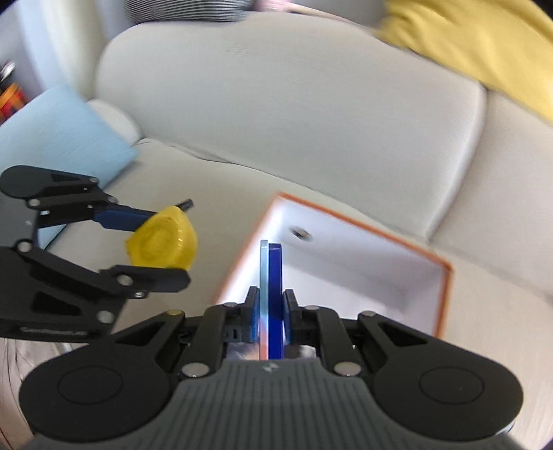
* **camera-to-spot at pixel (268, 184) distance:** 45 centimetres
* **camera proximity the spot at pixel (191, 97) vs the spot at pixel (115, 113):** the spot at pixel (191, 97)
* **the spot at pixel (318, 50) observed depth:** 32 centimetres
* **depth reading for the spot at pixel (401, 197):** 38 centimetres
* **distance between the spot at pixel (407, 425) and the spot at pixel (268, 184):** 43 centimetres
